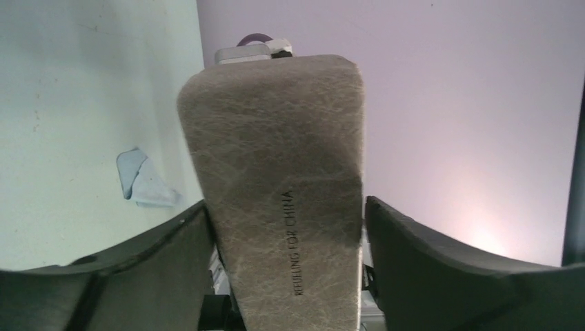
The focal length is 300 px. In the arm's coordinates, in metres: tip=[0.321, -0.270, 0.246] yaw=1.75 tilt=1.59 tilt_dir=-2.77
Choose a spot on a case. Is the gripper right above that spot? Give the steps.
Case: pixel (276, 158)
Spot straight below the gripper: left of the image
Offset right in the image ≈ -0.041 m, after correcting for the viewing angle (in raw pixels, the point is right of the landing spot)
Offset up in the image ≈ -0.018 m
Image right, in the arm's axes = (cos(yaw), sin(yaw)) = (cos(1.75), sin(1.75)) = (-0.178, 0.984)
Image up, in the arm's axes = (-sin(yaw), cos(yaw)) = (-0.984, -0.178)
Move = offset right · image right + offset up · image up = -0.041 · (-0.178, 0.984) + (-0.018) · (-0.984, -0.178) = (0.025, -0.037) m
Goal = tip + move = (0.321, -0.270) + (0.025, -0.037) = (0.346, -0.307) m
Distance to move = √(0.025² + (-0.037)²) = 0.045 m
Lined up (within 0.02 m)? 0.045 ≥ 0.02, so no
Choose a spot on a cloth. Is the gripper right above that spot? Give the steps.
Cloth: pixel (143, 181)
Spot straight below the gripper: left of the image
Offset right in the image ≈ 0.156 m
Offset up in the image ≈ 0.215 m
Image right, in the arm's axes = (cos(yaw), sin(yaw)) = (cos(1.75), sin(1.75)) = (-0.178, 0.984)
Image up, in the arm's axes = (-sin(yaw), cos(yaw)) = (-0.984, -0.178)
Move = offset right · image right + offset up · image up = 0.156 · (-0.178, 0.984) + 0.215 · (-0.984, -0.178) = (-0.239, 0.115) m
Goal = tip + move = (0.321, -0.270) + (-0.239, 0.115) = (0.082, -0.155) m
Distance to move = √((-0.239)² + 0.115²) = 0.265 m
Lined up (within 0.02 m)? 0.265 ≥ 0.02, so no
